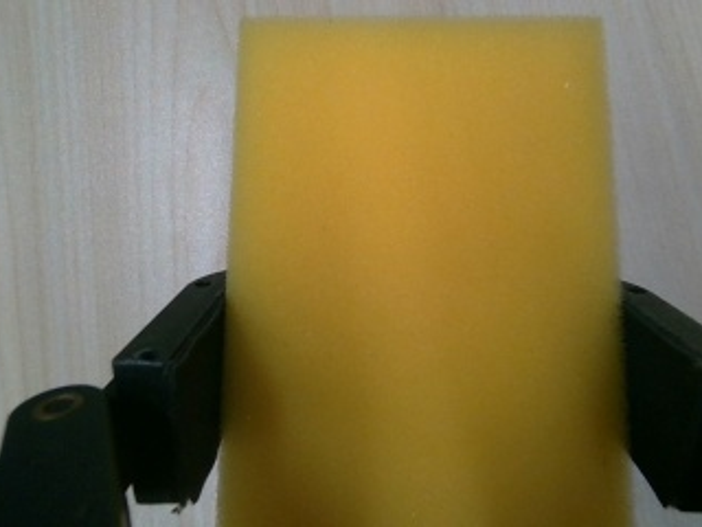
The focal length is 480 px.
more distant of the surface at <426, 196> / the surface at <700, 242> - the surface at <700, 242>
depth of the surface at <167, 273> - 124 millimetres
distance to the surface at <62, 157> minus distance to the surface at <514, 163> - 50 millimetres
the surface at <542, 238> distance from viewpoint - 80 millimetres
